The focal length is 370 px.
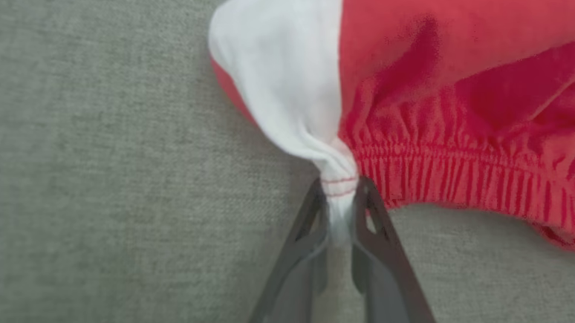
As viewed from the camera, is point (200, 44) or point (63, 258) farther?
point (200, 44)

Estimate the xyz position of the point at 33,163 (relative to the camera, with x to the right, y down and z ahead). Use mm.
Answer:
(-57, 0, 88)

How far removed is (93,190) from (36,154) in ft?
0.05

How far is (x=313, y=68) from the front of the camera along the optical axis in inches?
2.95

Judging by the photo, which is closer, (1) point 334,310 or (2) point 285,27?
(2) point 285,27

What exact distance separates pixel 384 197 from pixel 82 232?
7.4 centimetres

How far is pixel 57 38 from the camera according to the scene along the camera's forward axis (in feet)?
0.33

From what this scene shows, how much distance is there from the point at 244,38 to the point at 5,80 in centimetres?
6.0

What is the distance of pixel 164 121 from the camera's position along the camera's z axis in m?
0.10

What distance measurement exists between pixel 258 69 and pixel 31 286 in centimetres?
6.6

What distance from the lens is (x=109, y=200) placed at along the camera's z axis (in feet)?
0.29

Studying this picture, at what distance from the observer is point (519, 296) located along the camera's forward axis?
0.374 ft

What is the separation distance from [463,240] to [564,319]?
0.171ft

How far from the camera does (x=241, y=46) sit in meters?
0.08

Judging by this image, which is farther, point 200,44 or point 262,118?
point 200,44

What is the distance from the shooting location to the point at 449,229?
11.3 centimetres

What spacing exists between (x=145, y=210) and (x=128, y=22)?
5.5cm

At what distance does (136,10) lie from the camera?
0.11 meters

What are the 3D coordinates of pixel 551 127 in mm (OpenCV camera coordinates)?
(84, -11, 105)

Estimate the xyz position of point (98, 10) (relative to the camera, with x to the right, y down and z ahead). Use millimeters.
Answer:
(-53, -43, 106)

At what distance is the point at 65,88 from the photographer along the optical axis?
95 mm
